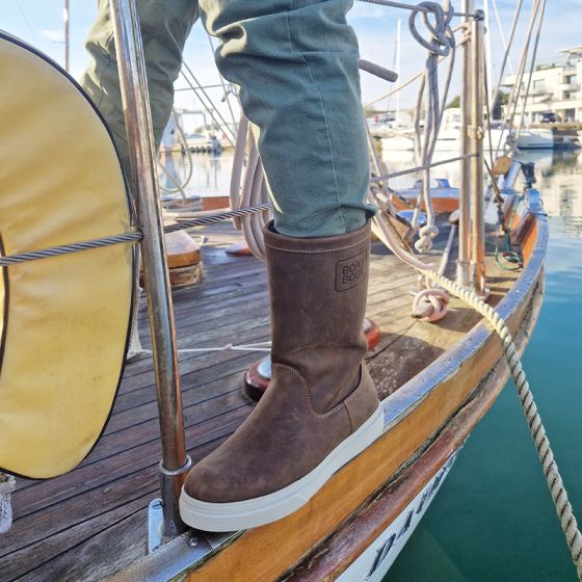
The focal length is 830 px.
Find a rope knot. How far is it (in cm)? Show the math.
Location: (430, 303)
Edges: (413, 314), (448, 295)
Apparent span = √((448 - 413)² + (314 - 295)²) = 40 px
Actual span ≈ 7.7 cm
Depth = focal length × actual span / apparent span = 830 × 7.7 / 40 = 159.8 cm
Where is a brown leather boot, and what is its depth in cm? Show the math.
Location: (298, 390)
Edges: (248, 527), (365, 226)
Apparent span = √((365 - 248)² + (527 - 226)²) = 323 px
Actual span ≈ 35.9 cm
Depth = focal length × actual span / apparent span = 830 × 35.9 / 323 = 92.3 cm
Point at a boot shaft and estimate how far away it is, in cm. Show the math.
Location: (319, 308)
Edges: (315, 239), (325, 409)
Apparent span = √((325 - 315)² + (409 - 239)²) = 170 px
Actual span ≈ 19.1 cm
Depth = focal length × actual span / apparent span = 830 × 19.1 / 170 = 93.3 cm
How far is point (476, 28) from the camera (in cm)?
161.3
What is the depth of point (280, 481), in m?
0.903
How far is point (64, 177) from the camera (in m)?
0.821
